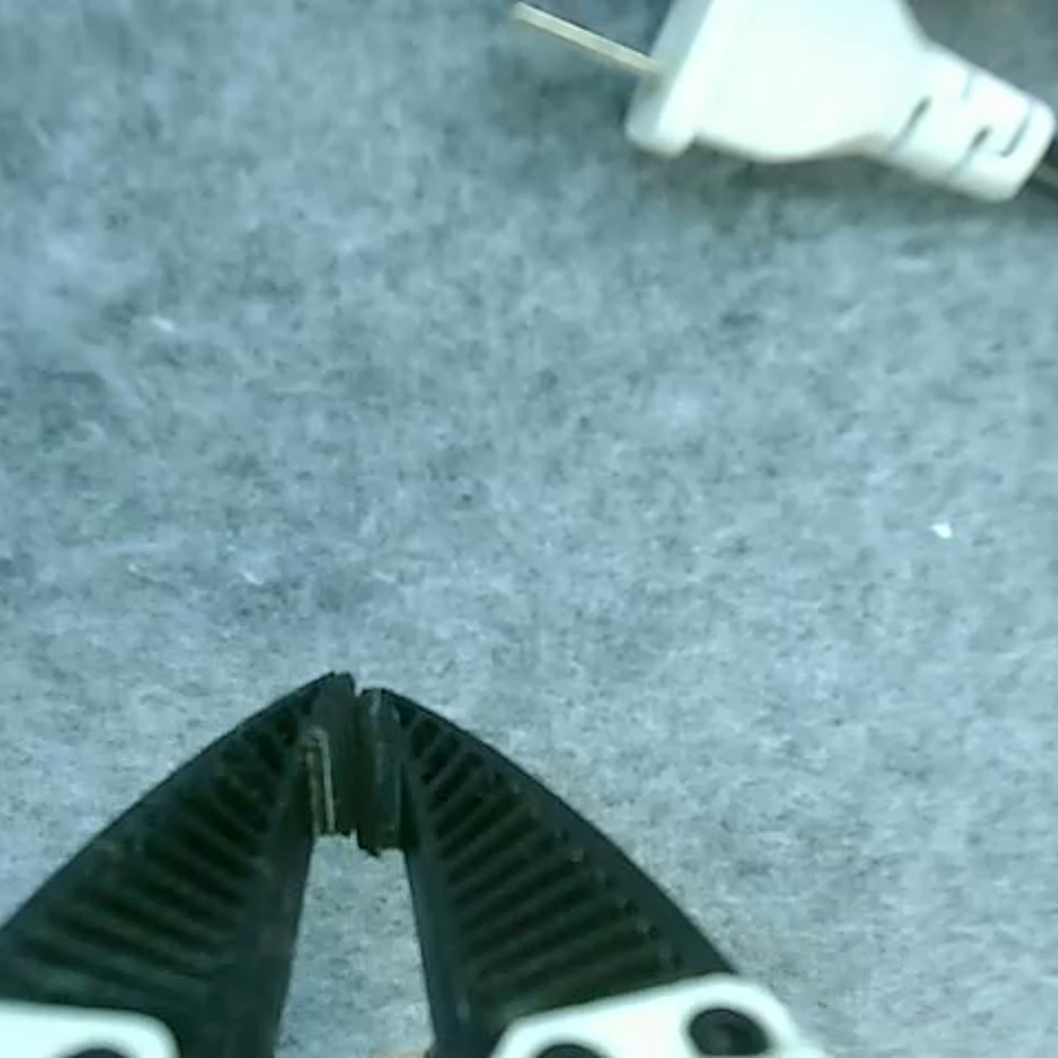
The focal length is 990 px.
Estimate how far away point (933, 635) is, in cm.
12.7
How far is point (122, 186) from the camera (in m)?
0.10
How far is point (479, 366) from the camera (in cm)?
11.2
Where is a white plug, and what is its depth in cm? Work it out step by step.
Pixel: (757, 78)
Endpoints: (595, 52), (1054, 115)
Size in pixels = √((1054 - 595)² + (115 - 52)²) = 463 px
True size ≈ 4.5 cm
Depth = focal length × true size / size in pixels = 990 × 4.5 / 463 = 9.6 cm
